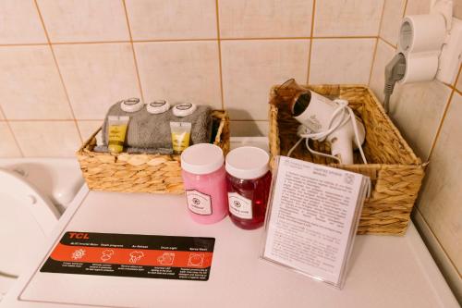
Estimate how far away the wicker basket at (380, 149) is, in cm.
56.2
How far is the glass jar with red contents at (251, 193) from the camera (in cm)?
55.6
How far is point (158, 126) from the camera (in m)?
0.68
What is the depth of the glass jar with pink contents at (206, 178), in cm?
58.0
